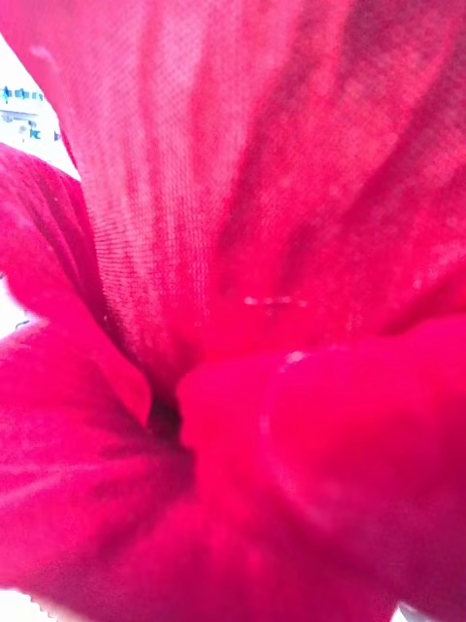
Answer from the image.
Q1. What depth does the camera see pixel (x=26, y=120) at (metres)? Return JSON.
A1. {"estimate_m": 4.473}

